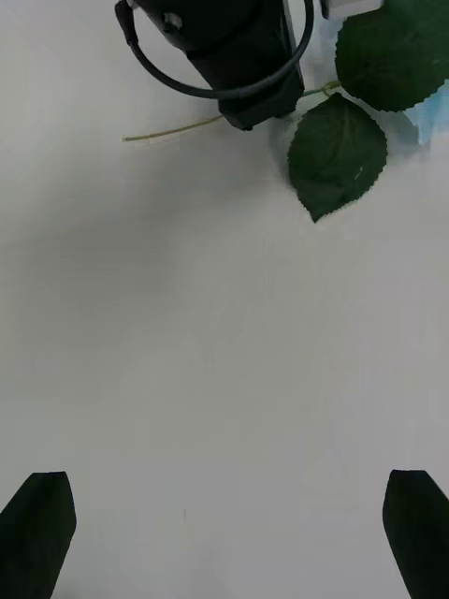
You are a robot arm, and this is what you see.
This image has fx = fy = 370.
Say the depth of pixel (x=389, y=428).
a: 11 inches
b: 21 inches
a: 11 inches
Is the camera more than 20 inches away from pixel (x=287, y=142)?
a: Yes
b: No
b: No
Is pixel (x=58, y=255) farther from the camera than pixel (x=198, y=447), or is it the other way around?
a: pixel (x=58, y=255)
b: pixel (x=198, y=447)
a: pixel (x=58, y=255)
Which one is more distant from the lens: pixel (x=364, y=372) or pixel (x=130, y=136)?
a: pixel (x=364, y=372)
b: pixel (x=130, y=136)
b: pixel (x=130, y=136)
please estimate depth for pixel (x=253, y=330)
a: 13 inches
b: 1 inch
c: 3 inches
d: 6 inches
a: 13 inches
